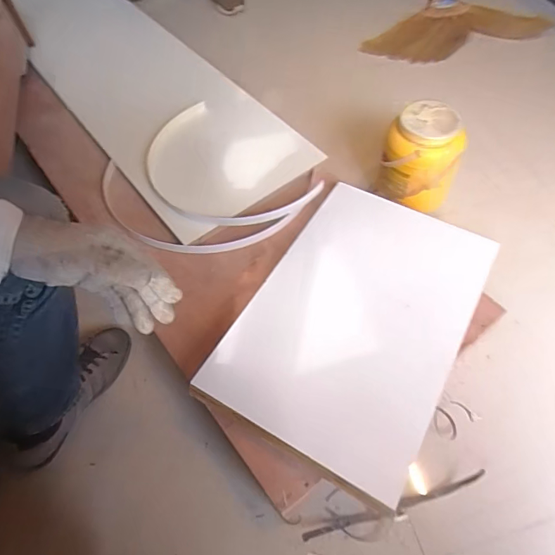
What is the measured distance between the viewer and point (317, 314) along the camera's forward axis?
0.695m

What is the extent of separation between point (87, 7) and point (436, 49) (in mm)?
1154

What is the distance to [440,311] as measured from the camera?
0.675 meters

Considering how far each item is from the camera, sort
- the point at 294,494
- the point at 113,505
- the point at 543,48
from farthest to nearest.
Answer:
the point at 543,48
the point at 113,505
the point at 294,494

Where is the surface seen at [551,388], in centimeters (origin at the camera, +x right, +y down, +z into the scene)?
(49.5, 20.0, 76.4)

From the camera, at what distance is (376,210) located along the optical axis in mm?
801

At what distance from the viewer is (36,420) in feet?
2.123

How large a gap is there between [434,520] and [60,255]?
25.76 inches

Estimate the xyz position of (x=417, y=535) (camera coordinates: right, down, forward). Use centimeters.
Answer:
(21.6, 39.6, 65.0)

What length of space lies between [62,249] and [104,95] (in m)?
1.272

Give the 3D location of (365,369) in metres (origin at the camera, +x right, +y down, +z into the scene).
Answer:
(0.134, 0.140, 0.641)

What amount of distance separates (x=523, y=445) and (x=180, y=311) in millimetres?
623

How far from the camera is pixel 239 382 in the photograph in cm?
62.8

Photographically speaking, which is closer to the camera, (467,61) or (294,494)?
(294,494)

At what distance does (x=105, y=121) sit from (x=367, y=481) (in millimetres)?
1377

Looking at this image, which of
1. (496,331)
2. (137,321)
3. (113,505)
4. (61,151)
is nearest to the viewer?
(137,321)

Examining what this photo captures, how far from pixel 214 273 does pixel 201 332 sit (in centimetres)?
12.1

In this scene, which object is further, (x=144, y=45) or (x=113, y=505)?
(x=144, y=45)

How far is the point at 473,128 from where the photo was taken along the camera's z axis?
3.616ft

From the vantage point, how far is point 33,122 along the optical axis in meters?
1.074

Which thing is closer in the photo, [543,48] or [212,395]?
[212,395]

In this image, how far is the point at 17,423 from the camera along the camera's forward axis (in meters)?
0.645

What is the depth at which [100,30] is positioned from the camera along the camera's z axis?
4.606 feet
